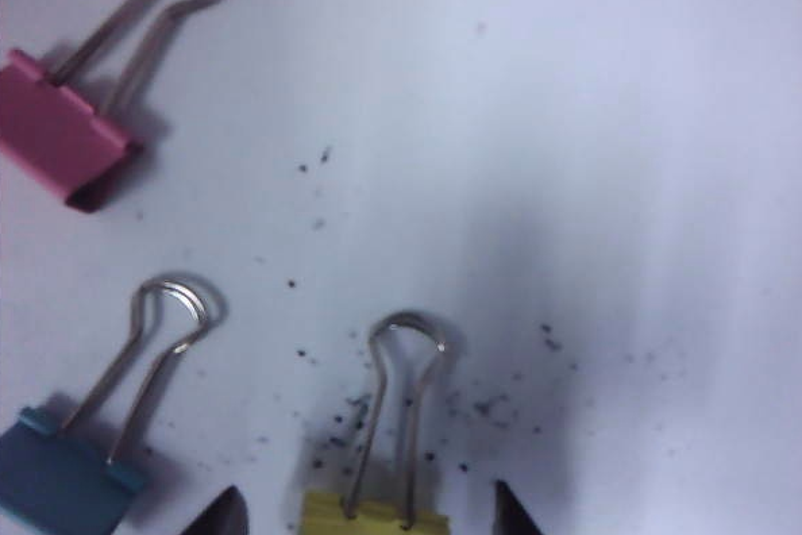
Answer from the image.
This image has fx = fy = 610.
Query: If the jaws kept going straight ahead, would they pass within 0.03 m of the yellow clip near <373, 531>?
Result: Yes.
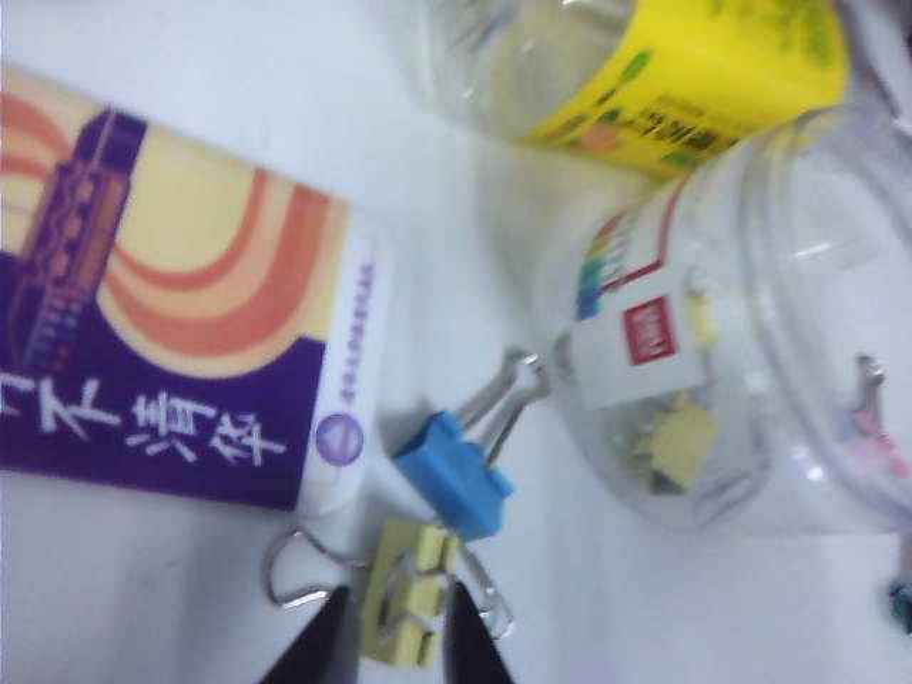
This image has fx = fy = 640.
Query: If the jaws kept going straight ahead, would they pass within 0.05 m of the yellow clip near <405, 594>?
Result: Yes.
